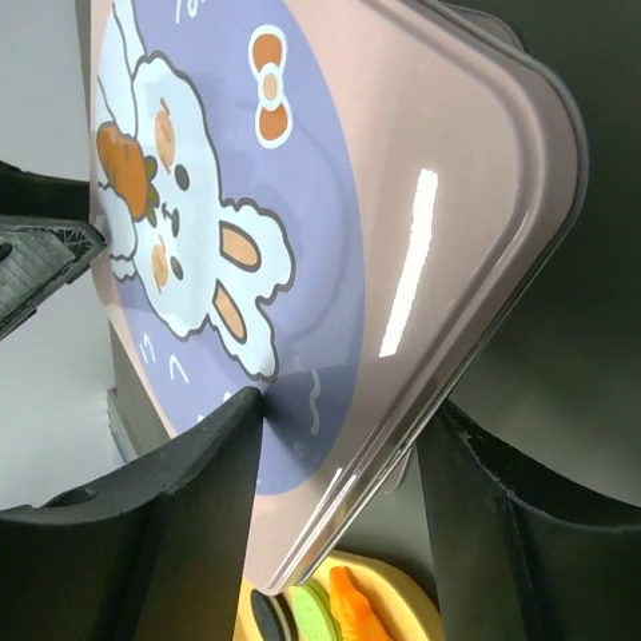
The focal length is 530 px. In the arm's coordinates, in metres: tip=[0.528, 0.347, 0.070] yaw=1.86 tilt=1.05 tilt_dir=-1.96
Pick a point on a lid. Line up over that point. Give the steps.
Lid: at (327, 207)
Where the gripper would land: (339, 395)
Offset right in the picture ≈ 0.023 m, after correcting for the viewing angle (in raw pixels, the point is left of the landing spot)
Offset up in the picture ≈ 0.055 m
Picture right, in the arm's axes = (cos(yaw), sin(yaw)) = (cos(1.86), sin(1.86)) = (-0.285, 0.958)
Picture up, in the arm's axes = (-sin(yaw), cos(yaw)) = (-0.958, -0.285)
Move = offset right * picture right + offset up * picture up = 0.023 * (-0.285, 0.958) + 0.055 * (-0.958, -0.285) = (-0.059, 0.006) m
New position = tip + move = (0.528, 0.347) + (-0.059, 0.006) = (0.469, 0.353) m
Distance to move = sqrt((-0.059)^2 + 0.006^2) = 0.059 m
Lined up already (within 0.02 m)? 0.059 >= 0.02, so no
